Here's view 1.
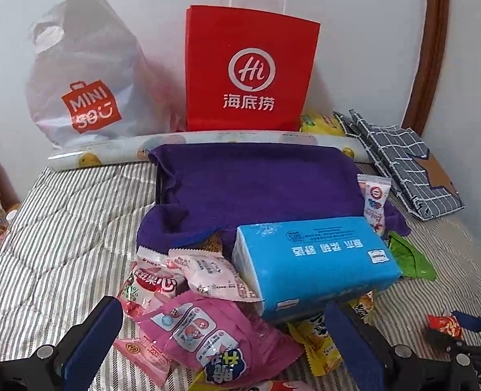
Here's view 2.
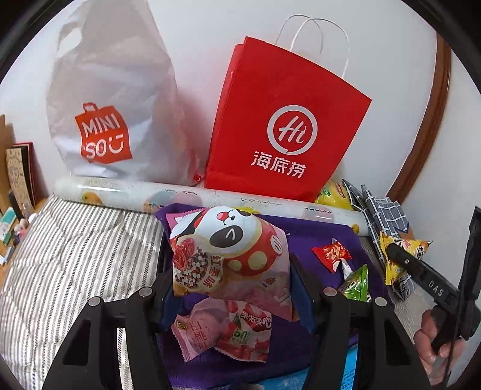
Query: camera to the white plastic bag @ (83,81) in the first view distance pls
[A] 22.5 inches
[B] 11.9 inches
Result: B
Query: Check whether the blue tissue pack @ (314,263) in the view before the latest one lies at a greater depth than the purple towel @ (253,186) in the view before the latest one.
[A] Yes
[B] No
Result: B
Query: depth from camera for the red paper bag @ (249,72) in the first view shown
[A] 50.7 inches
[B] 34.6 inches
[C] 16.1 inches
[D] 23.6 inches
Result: C
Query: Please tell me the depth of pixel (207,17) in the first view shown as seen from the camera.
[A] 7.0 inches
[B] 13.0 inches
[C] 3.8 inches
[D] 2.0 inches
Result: B
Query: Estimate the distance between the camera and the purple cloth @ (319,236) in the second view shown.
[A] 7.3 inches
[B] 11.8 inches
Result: B
